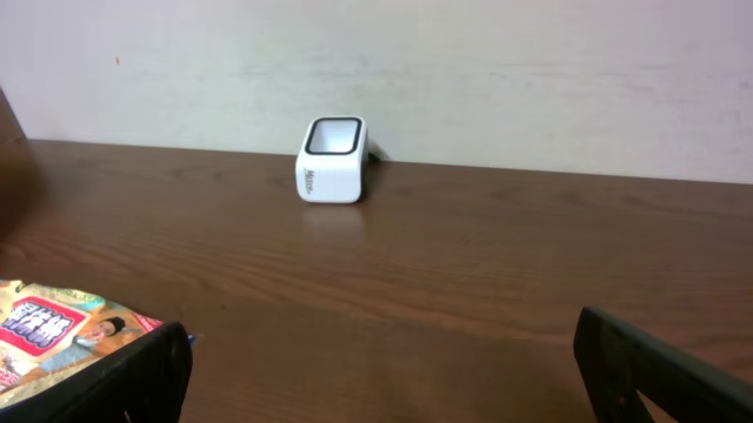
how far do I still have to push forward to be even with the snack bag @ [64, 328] 155mm
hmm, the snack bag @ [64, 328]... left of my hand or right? left
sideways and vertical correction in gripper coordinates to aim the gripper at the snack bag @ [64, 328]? left 241mm, then down 135mm
